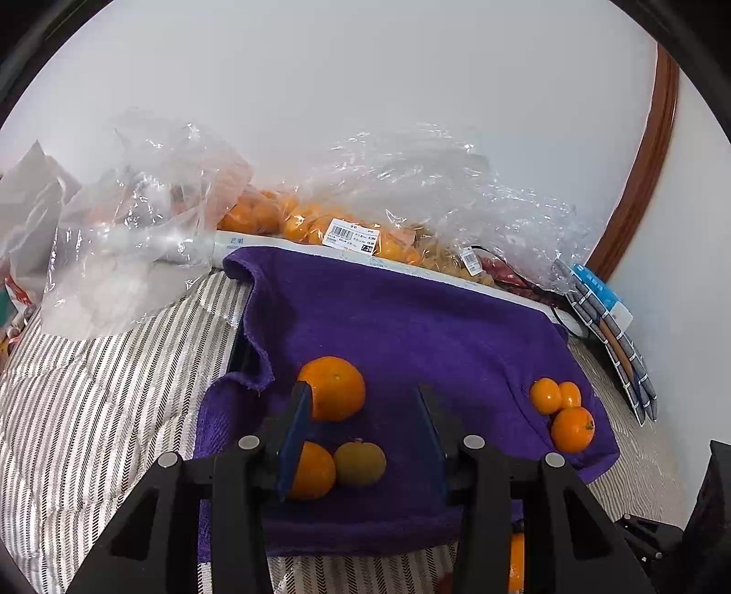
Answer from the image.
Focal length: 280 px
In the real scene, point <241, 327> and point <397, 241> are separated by 21.6 centimetres, point to point.
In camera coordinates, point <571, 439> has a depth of 16.7 centimetres.
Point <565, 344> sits 26.8 centimetres from the camera.
